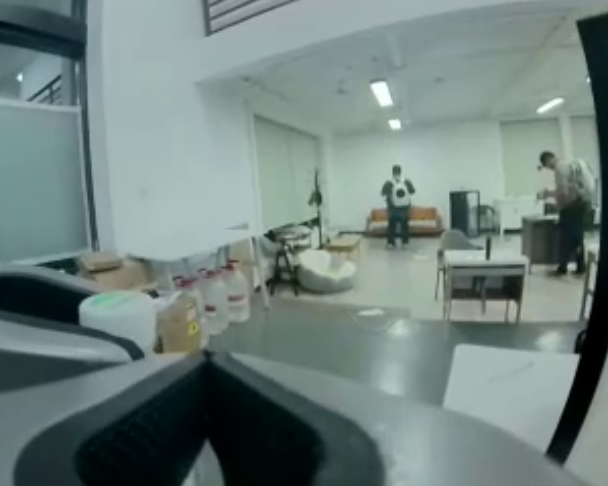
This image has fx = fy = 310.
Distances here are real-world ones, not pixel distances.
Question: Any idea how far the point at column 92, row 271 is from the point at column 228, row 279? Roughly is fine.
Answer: 1.2m.

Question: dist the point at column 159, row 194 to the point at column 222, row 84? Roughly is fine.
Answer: 1.8m.

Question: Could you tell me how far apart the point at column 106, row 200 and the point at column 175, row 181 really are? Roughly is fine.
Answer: 0.8m.

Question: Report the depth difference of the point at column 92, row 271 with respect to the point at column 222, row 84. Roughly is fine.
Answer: -1.7m.

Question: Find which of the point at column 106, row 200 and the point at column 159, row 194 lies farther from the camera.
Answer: The point at column 159, row 194.

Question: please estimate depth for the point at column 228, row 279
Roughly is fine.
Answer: 2.6m.

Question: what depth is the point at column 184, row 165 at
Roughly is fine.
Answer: 2.8m.

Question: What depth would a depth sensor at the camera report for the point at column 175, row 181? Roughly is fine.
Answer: 2.7m.

